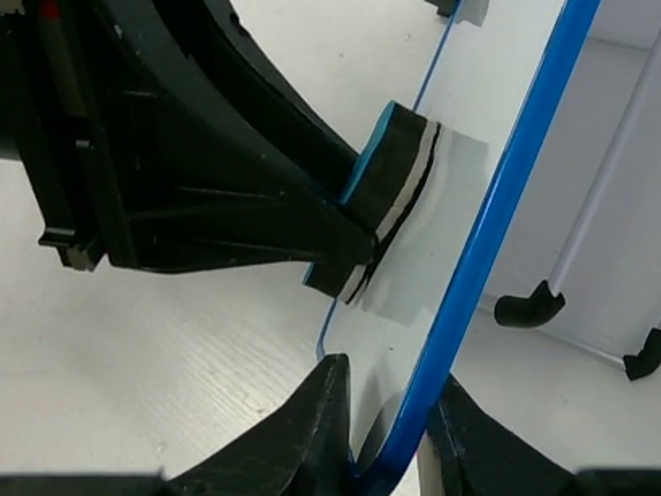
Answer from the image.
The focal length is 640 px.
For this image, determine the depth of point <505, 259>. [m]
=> ~0.310 m
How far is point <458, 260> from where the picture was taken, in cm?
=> ~11.2 cm
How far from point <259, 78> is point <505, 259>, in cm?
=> ~15.8 cm
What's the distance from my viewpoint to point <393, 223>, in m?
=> ~0.201 m
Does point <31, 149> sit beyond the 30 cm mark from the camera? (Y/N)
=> N
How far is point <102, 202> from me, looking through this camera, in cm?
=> ~19.2 cm
